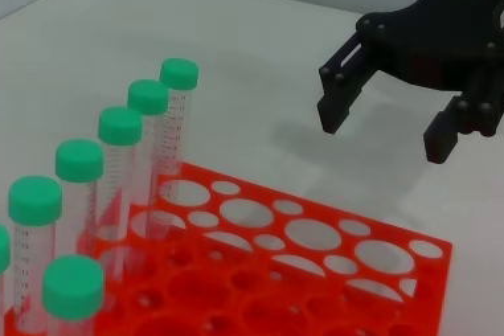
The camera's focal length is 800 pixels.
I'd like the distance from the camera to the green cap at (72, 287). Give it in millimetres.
267 millimetres
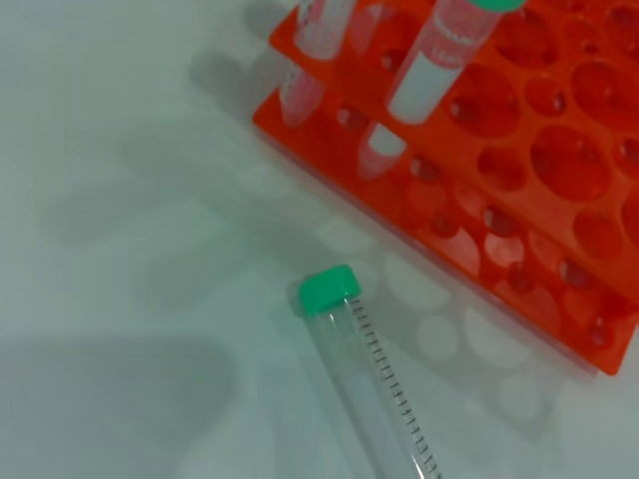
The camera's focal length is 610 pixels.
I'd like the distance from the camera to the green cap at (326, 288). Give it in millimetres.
204 millimetres
